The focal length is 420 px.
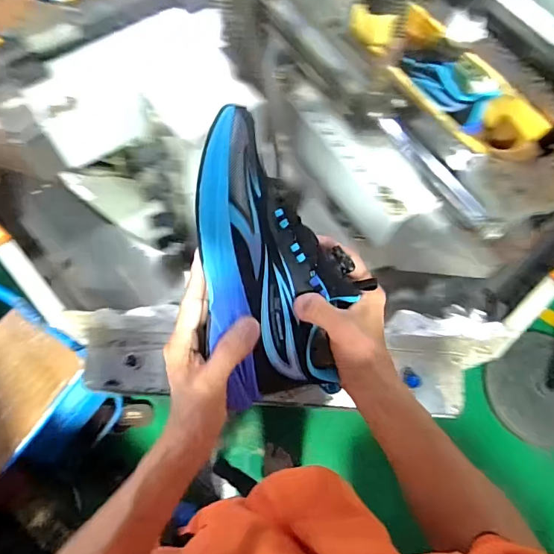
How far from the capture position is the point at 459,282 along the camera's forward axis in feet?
2.840

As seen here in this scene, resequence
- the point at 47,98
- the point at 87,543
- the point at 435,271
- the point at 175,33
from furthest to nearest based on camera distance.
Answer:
the point at 435,271 → the point at 175,33 → the point at 47,98 → the point at 87,543

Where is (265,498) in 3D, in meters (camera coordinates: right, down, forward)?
(-0.014, 0.246, 0.459)

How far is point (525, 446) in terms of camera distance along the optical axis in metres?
1.481

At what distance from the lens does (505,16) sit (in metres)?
0.778

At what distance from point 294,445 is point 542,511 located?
913 mm

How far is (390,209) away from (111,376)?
1.846 feet

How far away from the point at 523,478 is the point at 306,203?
4.449ft

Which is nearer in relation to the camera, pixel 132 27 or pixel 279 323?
pixel 279 323

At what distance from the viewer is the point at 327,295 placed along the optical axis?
0.365 metres

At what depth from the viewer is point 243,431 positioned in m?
1.464

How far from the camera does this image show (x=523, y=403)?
5.218 ft

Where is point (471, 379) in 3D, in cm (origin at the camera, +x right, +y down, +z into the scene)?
(73.4, 38.8, 160.1)

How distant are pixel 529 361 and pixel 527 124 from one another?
1141 mm

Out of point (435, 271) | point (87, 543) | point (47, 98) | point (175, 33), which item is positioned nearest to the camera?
point (87, 543)

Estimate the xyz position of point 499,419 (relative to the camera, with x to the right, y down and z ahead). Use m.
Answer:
(0.786, 0.505, 1.497)

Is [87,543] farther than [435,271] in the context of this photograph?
No

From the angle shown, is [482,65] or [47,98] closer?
[47,98]

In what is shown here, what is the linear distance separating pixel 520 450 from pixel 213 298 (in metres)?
1.592

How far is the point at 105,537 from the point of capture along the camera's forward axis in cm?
32.5

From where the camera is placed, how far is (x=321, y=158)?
747mm

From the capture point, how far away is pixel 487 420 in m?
1.547

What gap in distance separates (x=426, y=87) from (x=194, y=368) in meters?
0.706
